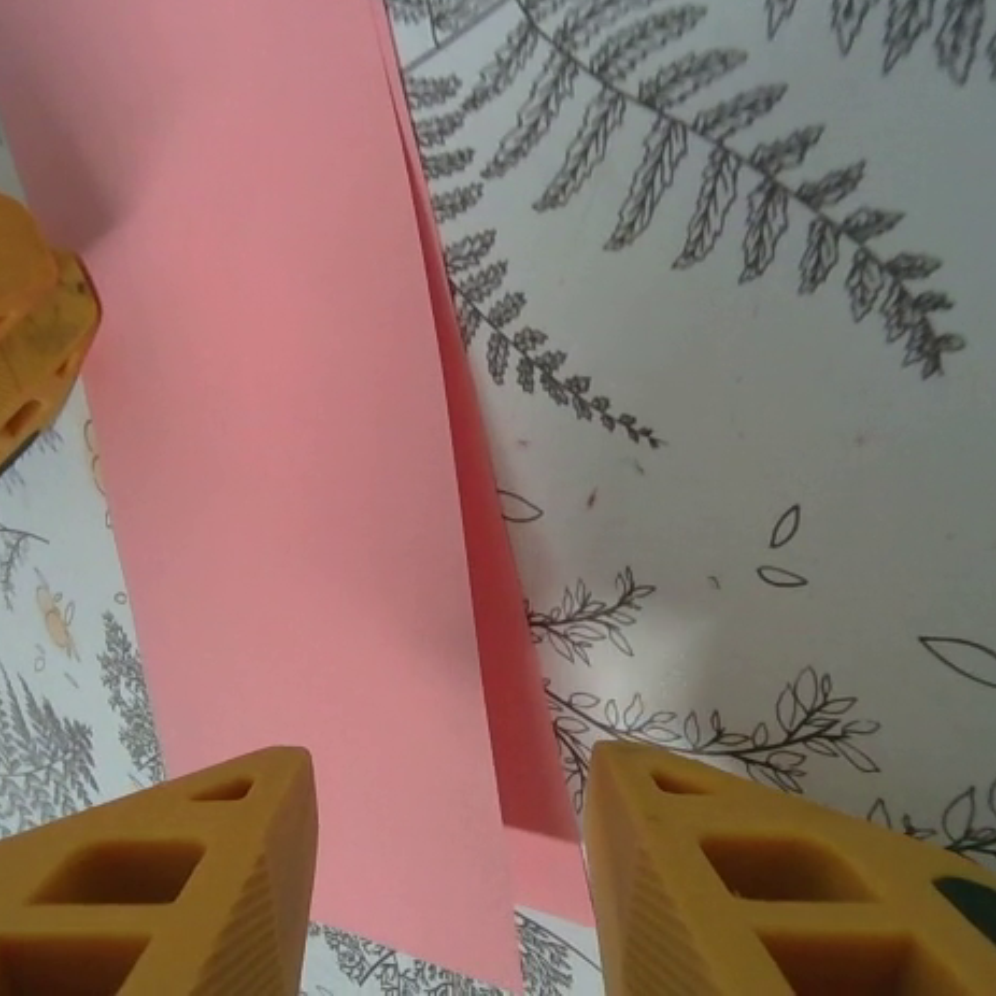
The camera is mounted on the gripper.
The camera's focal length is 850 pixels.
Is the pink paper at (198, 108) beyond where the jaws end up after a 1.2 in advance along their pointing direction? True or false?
True
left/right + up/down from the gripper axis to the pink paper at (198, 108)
Left by 1.5 in / up by 2.6 in
